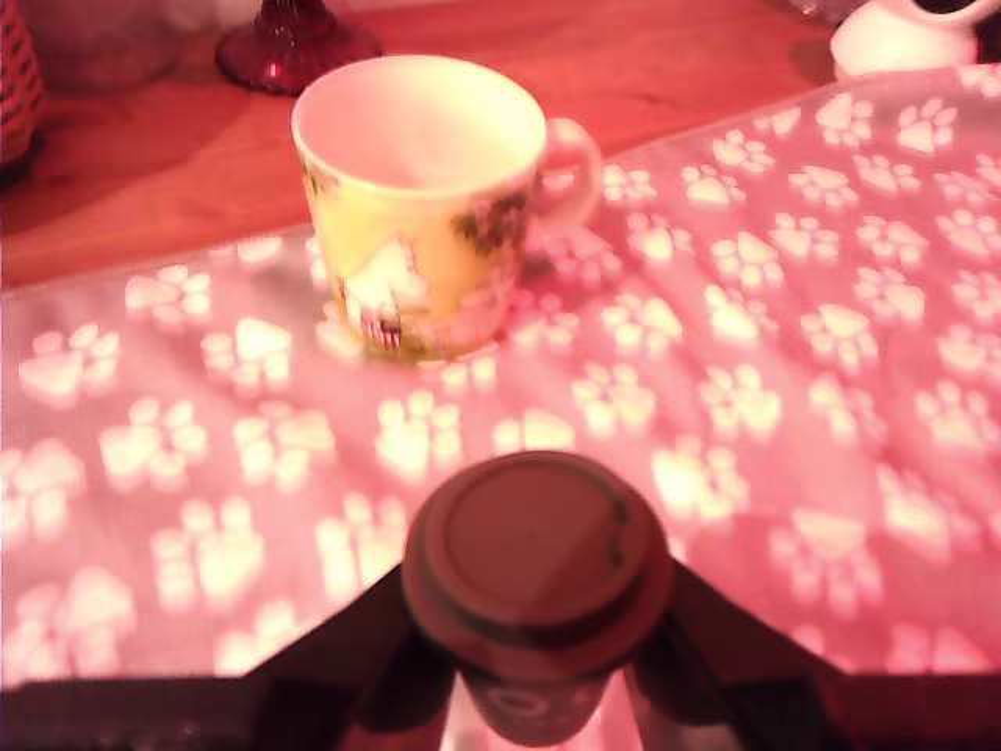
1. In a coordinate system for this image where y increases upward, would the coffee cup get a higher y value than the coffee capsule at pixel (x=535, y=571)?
Yes
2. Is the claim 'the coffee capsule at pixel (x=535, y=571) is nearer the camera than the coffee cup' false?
No
